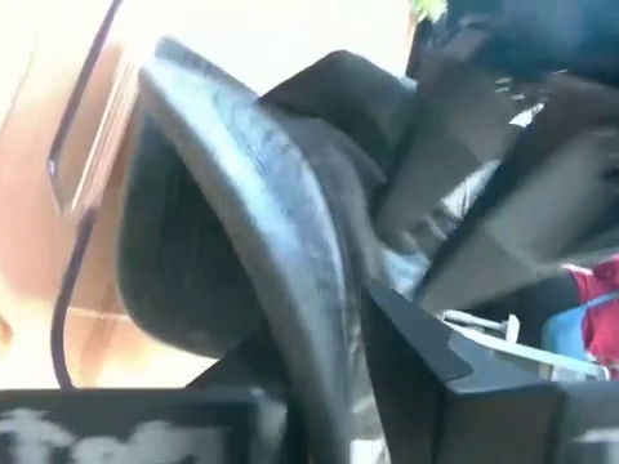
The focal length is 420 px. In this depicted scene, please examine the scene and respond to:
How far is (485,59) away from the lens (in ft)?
0.495

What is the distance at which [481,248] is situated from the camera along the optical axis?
11.9cm

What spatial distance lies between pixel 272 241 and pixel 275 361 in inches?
1.37

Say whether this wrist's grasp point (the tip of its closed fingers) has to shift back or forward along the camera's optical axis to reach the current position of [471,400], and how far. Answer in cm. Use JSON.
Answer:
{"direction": "back", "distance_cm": 5.5}

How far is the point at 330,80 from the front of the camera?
6.03 inches

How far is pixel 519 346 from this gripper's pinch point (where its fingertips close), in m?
1.700

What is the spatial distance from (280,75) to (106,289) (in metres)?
0.183

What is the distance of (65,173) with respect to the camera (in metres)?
0.185

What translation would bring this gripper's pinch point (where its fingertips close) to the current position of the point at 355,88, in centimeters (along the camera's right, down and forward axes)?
(0.7, -7.1, 4.5)

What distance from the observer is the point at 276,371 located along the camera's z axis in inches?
2.42

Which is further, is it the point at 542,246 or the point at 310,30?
the point at 310,30

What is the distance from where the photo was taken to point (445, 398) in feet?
0.197

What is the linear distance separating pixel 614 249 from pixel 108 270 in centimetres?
20.3

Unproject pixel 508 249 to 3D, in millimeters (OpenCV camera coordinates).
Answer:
(56, 5, 118)

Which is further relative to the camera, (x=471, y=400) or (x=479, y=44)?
(x=479, y=44)

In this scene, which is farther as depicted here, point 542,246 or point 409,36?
point 409,36

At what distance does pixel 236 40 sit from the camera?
26.0 cm

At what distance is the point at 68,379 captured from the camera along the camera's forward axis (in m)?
0.195

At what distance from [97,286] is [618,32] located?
219 millimetres

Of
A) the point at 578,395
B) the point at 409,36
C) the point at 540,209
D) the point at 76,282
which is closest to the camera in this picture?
the point at 578,395

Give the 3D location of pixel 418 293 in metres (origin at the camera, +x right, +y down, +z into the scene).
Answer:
(0.034, 0.019, 0.134)

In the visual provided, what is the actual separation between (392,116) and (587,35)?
2.47 inches

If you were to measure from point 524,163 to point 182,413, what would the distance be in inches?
4.07

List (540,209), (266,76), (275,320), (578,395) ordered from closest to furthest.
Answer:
(578,395)
(275,320)
(540,209)
(266,76)

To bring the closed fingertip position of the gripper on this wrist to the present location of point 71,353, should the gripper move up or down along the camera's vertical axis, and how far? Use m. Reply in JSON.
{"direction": "down", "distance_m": 0.038}

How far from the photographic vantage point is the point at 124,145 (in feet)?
0.676

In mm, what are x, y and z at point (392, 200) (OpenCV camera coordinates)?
(32, -12, 161)
